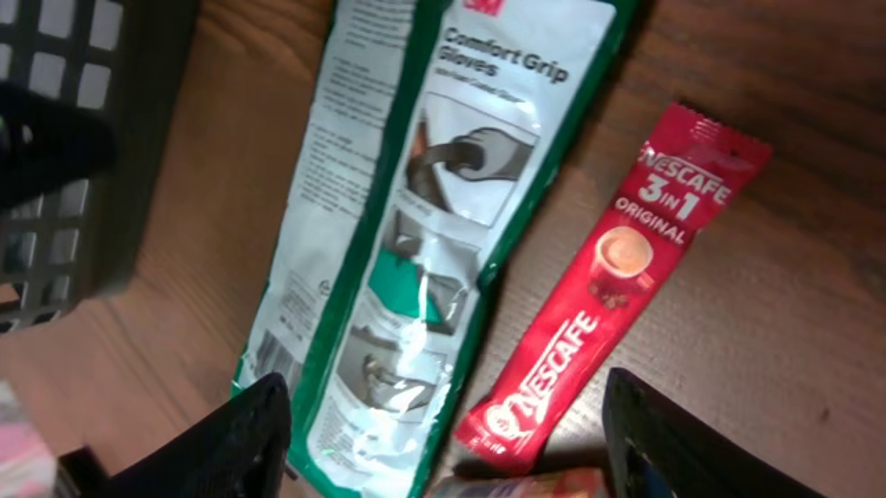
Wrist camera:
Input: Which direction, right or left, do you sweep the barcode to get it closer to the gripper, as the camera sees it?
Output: Right.
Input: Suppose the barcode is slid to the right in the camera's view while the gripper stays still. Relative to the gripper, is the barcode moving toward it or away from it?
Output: Toward it.
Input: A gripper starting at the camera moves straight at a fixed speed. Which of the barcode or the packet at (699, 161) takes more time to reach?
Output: The barcode.
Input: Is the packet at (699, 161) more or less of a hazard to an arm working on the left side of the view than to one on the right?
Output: Less.
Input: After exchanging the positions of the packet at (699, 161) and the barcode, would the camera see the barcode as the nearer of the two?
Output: Yes.
